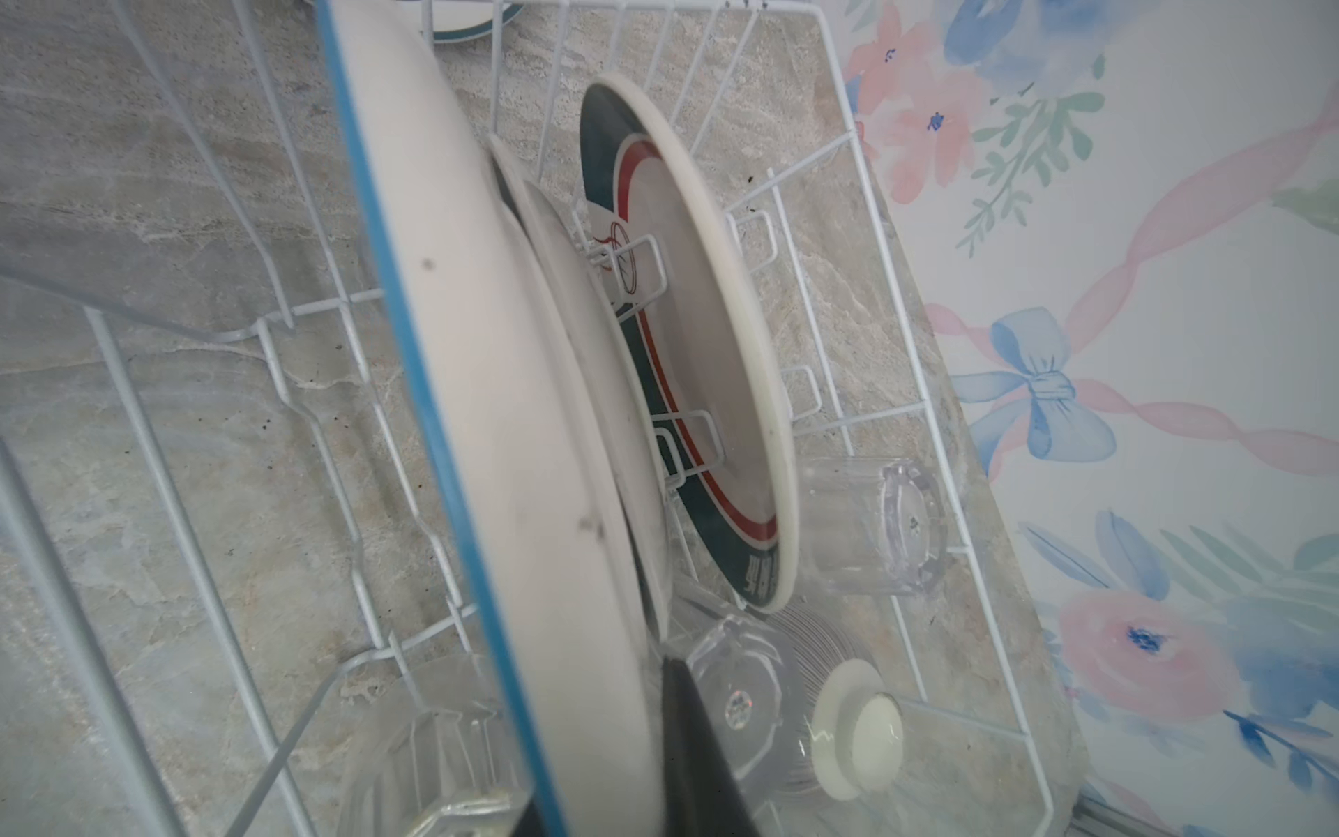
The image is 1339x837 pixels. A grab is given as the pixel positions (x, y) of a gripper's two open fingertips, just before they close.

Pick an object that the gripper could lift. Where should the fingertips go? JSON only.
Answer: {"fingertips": [[172, 581], [252, 543]]}

